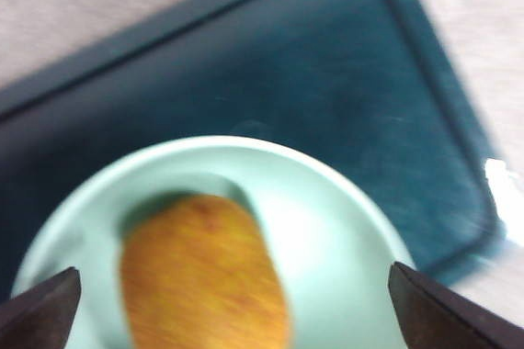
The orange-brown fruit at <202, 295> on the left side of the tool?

Yes.

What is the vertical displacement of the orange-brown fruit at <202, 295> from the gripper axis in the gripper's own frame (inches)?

0.5 inches down.

